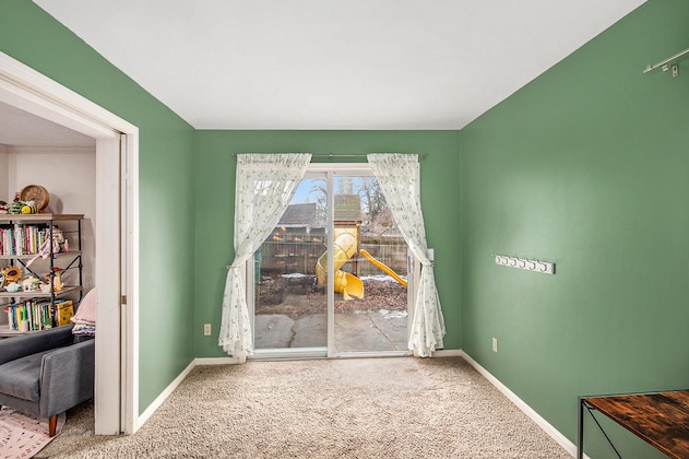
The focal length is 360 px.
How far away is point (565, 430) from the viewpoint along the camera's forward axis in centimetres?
242

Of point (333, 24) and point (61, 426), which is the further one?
point (61, 426)

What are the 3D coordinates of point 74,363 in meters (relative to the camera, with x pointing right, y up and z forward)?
(-2.06, -1.02, 2.71)

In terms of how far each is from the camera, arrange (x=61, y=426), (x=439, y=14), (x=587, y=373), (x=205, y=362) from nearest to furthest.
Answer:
(x=439, y=14) → (x=587, y=373) → (x=61, y=426) → (x=205, y=362)

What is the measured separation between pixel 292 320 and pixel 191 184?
1.90 m

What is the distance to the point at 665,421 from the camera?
4.50 feet

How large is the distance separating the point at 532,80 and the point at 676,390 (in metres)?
2.19

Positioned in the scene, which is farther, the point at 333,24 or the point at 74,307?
the point at 74,307

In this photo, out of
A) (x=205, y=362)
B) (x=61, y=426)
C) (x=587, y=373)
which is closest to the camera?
(x=587, y=373)

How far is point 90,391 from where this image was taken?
112 inches

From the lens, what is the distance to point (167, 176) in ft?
10.7

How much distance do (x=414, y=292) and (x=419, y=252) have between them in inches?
19.1

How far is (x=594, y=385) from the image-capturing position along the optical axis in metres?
2.18

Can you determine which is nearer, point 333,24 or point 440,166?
point 333,24

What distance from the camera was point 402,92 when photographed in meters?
2.96

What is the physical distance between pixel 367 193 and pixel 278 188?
1.02 m

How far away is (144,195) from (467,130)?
10.7 ft

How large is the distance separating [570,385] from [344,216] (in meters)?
2.62

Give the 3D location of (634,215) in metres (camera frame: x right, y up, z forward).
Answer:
(1.53, 0.07, 1.87)

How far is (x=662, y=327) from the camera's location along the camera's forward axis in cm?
174

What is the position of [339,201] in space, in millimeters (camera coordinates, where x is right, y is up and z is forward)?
(-64, 326, 4151)

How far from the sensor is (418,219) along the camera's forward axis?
4053mm

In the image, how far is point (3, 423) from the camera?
2749mm
